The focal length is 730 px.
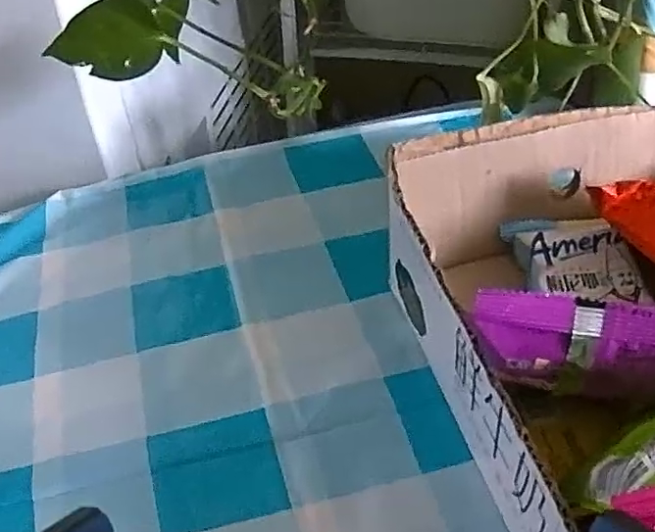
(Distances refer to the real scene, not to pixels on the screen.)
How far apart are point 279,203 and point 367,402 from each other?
16.7cm

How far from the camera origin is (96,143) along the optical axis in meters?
0.459

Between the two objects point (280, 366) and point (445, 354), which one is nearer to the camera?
point (445, 354)

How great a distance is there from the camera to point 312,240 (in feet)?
1.370

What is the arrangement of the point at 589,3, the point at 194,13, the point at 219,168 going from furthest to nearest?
the point at 194,13 > the point at 219,168 > the point at 589,3

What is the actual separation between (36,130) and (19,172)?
4.5cm

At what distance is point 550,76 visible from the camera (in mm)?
408

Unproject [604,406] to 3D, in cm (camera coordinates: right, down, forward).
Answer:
(10.6, 5.2, 26.2)

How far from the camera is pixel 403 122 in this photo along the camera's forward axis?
1.681ft

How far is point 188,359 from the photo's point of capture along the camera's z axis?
1.156 ft

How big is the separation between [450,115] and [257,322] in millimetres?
235

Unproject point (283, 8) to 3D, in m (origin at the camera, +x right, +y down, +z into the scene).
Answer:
(-0.040, -0.234, 0.634)

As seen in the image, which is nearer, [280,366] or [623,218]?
[623,218]

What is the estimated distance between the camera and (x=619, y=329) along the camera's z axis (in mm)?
222

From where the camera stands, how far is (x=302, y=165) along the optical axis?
48.0 cm

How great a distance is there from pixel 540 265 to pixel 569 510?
0.147m

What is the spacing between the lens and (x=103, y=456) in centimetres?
31.0

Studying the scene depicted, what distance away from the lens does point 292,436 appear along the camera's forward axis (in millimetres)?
312

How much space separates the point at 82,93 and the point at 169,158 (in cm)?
12.7

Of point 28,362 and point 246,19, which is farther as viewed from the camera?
point 246,19

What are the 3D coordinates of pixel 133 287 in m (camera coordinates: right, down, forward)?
(-0.107, 0.011, 0.398)

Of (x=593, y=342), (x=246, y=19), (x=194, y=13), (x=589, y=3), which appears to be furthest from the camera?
(x=246, y=19)

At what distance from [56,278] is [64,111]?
0.112 meters
